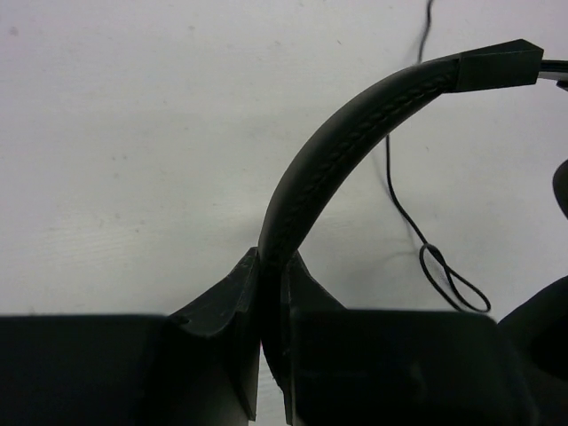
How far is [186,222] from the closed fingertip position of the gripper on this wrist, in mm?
139

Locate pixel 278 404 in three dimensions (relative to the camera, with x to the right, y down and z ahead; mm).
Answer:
(-6, 141, 261)

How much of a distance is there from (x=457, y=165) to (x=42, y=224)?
352 millimetres

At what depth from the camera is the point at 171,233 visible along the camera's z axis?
0.265 metres

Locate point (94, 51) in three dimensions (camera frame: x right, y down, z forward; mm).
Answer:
(-154, -133, 274)

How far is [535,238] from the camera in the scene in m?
0.333

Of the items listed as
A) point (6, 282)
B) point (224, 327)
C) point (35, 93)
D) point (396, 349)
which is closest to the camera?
point (396, 349)

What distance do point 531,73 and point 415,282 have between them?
0.760 feet

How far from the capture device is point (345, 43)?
323mm

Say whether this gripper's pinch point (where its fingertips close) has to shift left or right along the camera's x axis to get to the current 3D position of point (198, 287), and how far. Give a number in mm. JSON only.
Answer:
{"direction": "left", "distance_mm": 61}

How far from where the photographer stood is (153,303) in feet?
0.835

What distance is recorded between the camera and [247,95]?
0.295m

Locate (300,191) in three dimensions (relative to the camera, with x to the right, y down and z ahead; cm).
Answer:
(0.4, -0.7, 9.8)

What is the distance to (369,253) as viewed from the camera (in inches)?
11.63

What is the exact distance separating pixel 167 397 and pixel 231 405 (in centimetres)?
3.6

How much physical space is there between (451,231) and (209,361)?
311 mm

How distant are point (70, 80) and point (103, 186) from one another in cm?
8.9

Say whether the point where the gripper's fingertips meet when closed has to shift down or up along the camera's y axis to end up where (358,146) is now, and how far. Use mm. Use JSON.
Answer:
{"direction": "up", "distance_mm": 35}

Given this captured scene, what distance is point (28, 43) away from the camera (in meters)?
0.265

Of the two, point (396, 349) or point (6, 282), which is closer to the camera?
point (396, 349)

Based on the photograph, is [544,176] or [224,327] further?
[544,176]

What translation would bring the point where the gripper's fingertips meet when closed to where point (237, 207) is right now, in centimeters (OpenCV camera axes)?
(-3.3, -2.5, 12.9)

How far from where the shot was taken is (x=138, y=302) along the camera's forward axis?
0.252m

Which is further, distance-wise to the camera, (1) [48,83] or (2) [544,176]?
(2) [544,176]

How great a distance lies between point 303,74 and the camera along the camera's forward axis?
1.014ft

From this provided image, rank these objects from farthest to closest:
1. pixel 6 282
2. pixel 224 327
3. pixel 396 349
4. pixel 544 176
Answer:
pixel 544 176, pixel 6 282, pixel 224 327, pixel 396 349

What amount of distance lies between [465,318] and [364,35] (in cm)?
35.2
